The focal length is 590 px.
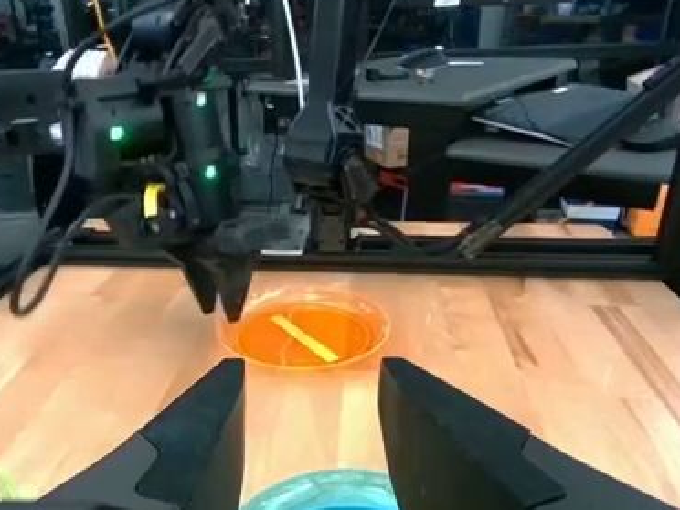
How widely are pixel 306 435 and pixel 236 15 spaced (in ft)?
1.066

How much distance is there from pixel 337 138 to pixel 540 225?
1.188 feet

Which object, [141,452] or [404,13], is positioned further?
[404,13]

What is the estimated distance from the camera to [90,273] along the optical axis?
67.7 centimetres

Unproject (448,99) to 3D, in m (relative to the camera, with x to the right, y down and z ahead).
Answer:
(0.172, -0.251, 1.001)

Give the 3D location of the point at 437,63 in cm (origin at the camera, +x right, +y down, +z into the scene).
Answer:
(20.6, -41.6, 134.2)

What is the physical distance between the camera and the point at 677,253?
66.6 cm

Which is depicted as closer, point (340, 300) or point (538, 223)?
point (340, 300)

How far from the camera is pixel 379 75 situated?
1.173 meters

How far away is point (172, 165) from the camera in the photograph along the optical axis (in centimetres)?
44.9

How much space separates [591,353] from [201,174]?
1.197 ft

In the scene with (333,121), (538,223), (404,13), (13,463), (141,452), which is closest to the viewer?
(141,452)

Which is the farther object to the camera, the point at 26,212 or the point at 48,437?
the point at 26,212

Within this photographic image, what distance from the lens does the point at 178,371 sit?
492 millimetres

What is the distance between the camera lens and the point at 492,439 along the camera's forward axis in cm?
7.5

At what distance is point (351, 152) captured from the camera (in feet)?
2.060

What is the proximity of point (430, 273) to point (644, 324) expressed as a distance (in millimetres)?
210

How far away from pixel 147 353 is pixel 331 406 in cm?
18.1

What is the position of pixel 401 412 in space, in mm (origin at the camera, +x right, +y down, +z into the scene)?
(9, 25, 94)

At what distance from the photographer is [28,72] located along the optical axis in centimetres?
204.8

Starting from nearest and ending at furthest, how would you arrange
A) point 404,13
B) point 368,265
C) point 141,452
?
point 141,452, point 368,265, point 404,13

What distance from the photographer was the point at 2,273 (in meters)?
0.644

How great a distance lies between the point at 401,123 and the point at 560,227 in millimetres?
329
